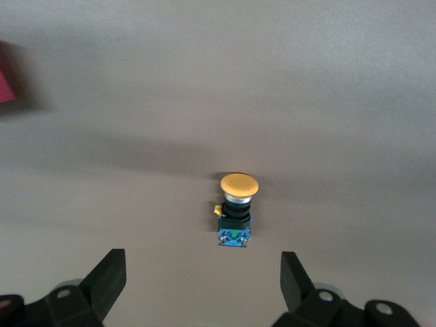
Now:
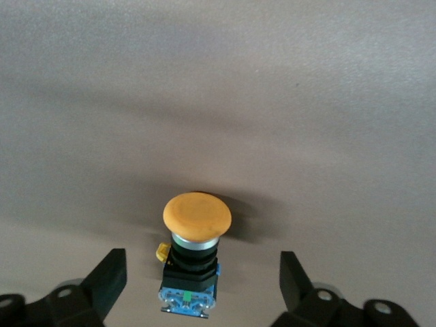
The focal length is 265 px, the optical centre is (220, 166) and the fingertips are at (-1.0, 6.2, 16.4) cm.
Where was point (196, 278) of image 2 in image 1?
[240, 221]
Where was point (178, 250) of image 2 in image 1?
[228, 204]
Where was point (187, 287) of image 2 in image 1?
[235, 227]
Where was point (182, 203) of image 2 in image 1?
[231, 178]
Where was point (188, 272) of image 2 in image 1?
[235, 218]
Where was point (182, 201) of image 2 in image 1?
[231, 177]
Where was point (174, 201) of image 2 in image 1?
[226, 177]
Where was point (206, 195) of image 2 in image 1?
[244, 174]
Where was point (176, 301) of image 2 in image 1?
[228, 237]
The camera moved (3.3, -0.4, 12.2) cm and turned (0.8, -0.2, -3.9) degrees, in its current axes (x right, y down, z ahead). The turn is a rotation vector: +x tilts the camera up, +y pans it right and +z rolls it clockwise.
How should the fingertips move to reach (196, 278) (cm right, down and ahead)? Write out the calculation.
Match in image 1: (240, 221)
Lens distortion: small
Without the rotation = (240, 221) rotated by (-0.8, 0.2, 3.9) degrees = (237, 226)
Disparity in y = 226 - 278 = -52 px
Pixels from centre = 226 - 166 = 60 px
Depth = (focal length * move down - pixels from centre * move ahead) / disparity = (265 * (-0.4) - 60 * 12.2) / (-52) = (-106 - 732) / (-52) = -838 / (-52) = 16.1 cm
Right of the camera = (x - centre x) * depth / focal length = (196 - 220) * 16.1 / 265 = -1.5 cm
Down from the camera = (y - centre y) * depth / focal length = (278 - 166) * 16.1 / 265 = 6.8 cm
From the fingertips = (right, down, depth) - fingertips = (-1.5, 6.8, 16.1) - (-1.0, 6.2, 16.4) = (-0.5, 0.6, -0.3) cm
Would the fingertips close on that exact spot? yes
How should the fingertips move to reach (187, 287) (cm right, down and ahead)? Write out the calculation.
Match in image 1: (235, 227)
Lens distortion: small
Without the rotation = (235, 227) rotated by (-0.8, 0.2, 3.9) degrees = (232, 232)
Disparity in y = 232 - 287 = -55 px
Pixels from centre = 232 - 166 = 66 px
Depth = (focal length * move down - pixels from centre * move ahead) / disparity = (265 * (-0.4) - 66 * 12.2) / (-55) = (-106 - 805.2) / (-55) = -911.2 / (-55) = 16.6 cm
Right of the camera = (x - centre x) * depth / focal length = (187 - 220) * 16.6 / 265 = -2.1 cm
Down from the camera = (y - centre y) * depth / focal length = (287 - 166) * 16.6 / 265 = 7.6 cm
From the fingertips = (right, down, depth) - fingertips = (-2.1, 7.6, 16.6) - (-1.0, 6.2, 16.4) = (-1.1, 1.4, 0.2) cm
Would the fingertips close on that exact spot? maybe
